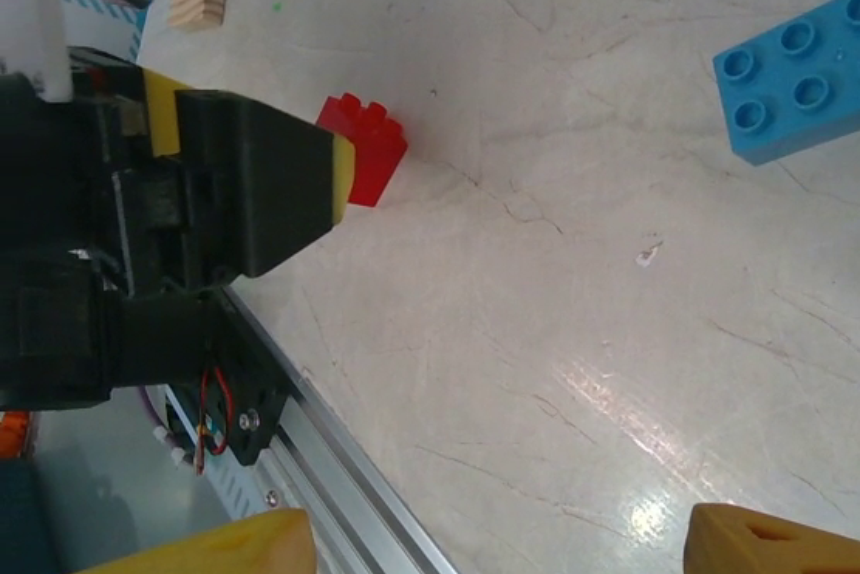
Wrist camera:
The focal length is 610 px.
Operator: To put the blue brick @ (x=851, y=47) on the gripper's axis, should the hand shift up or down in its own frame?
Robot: up
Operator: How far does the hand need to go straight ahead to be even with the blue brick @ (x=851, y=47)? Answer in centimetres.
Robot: 10.4
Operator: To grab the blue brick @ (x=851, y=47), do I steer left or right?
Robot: right
